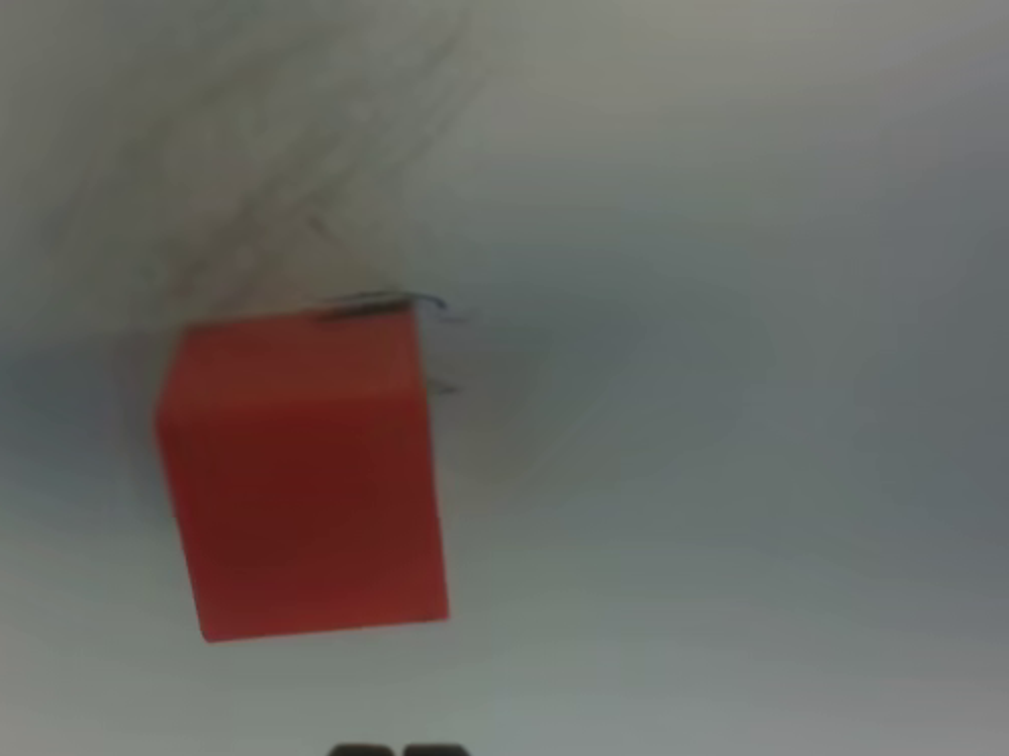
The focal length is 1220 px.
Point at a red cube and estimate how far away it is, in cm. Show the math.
Pixel: (292, 419)
Opposite edges: (170, 485), (431, 459)
Size in the image = sqrt((431 - 170)**2 + (485 - 459)**2) = 262 px
Physical size ~ 3.9 cm
Distance = focal length * physical size / size in the image = 1220 * 3.9 / 262 = 18.2 cm
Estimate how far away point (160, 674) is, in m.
0.245
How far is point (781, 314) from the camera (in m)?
0.215
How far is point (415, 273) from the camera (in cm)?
20.9
